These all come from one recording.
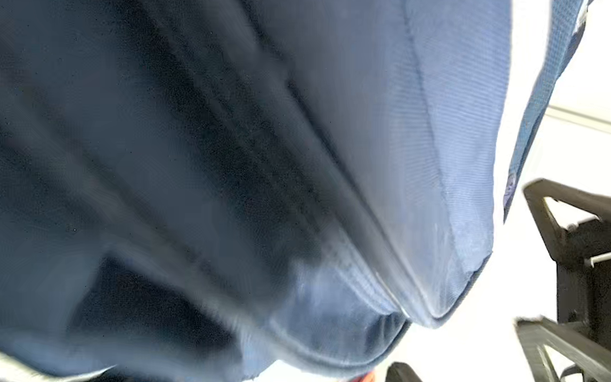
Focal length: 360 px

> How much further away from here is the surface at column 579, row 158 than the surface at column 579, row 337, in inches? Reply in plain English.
Roughly 23.8 inches farther from the camera.
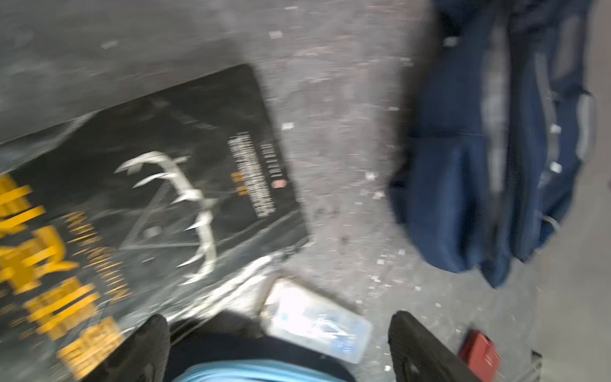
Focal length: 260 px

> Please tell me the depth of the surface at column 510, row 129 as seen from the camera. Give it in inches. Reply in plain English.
I'd estimate 10.3 inches.
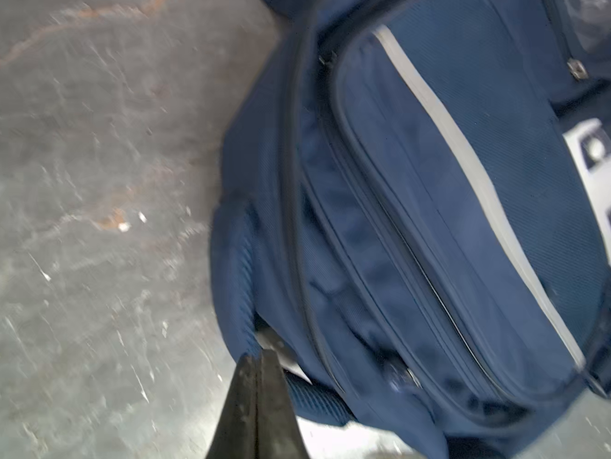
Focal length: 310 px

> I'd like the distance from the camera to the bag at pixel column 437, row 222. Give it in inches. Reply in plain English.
About 7.6 inches from the camera.
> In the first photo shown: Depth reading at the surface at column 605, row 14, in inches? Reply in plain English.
I'd say 21.5 inches.
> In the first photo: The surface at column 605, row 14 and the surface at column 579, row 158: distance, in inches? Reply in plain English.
The distance is about 13.2 inches.
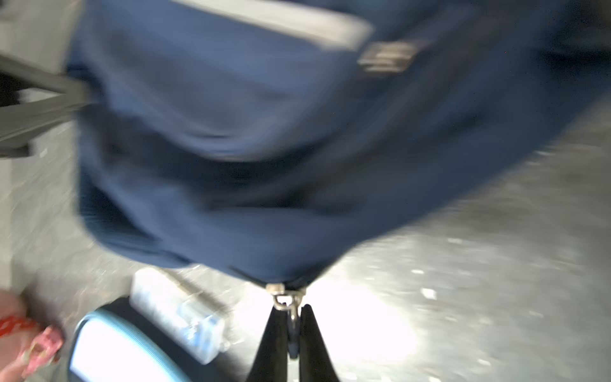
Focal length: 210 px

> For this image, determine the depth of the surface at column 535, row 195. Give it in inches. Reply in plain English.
The camera is 5.0 inches from the surface at column 535, row 195.
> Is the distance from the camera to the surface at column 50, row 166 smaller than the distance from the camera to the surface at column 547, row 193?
no
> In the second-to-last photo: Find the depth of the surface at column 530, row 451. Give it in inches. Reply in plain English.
Estimated at 13.0 inches.
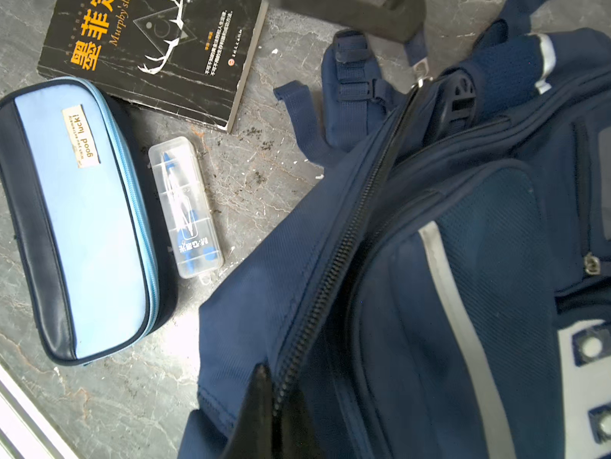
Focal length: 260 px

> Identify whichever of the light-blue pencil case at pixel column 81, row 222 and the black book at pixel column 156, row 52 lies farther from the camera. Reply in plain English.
The black book is farther.
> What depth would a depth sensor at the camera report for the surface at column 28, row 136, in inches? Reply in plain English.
The camera is 7.9 inches from the surface at column 28, row 136.
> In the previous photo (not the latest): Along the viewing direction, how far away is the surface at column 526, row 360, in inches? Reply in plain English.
It's 5.1 inches away.
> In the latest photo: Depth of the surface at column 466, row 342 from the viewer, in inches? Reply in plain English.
Somewhere near 5.3 inches.
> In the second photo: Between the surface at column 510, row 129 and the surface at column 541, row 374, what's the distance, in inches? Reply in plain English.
Around 26.6 inches.
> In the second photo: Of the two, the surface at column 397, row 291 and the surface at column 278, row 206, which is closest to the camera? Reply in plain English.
Pretty sure it's the surface at column 278, row 206.
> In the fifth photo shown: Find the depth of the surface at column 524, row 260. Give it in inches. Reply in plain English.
Depth: 5.7 inches.
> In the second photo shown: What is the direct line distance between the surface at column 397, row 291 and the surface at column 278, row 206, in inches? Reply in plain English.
About 8.0 inches apart.
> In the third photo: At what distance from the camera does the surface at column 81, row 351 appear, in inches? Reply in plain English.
Depth: 7.9 inches.
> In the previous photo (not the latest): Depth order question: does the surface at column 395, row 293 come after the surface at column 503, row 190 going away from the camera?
yes
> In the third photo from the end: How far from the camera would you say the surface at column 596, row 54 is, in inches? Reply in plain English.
Looks like 11.0 inches.
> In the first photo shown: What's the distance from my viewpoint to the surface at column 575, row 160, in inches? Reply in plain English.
31.4 inches, roughly.
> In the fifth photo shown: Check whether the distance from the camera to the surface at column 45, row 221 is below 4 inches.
no
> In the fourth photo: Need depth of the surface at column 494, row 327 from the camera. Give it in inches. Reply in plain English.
Close to 5.3 inches.
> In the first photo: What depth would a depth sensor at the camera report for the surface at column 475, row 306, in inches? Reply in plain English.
The depth is 32.2 inches.
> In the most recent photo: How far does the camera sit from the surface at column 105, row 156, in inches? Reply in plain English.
The surface at column 105, row 156 sits about 8.3 inches away.
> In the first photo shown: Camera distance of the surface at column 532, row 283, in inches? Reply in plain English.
Roughly 30.4 inches.
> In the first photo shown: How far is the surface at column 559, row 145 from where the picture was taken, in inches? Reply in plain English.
Somewhere near 32.1 inches.
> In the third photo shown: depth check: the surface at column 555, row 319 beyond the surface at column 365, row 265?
yes
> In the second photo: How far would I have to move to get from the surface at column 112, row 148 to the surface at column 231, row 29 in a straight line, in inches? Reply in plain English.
Roughly 4.6 inches in a straight line.
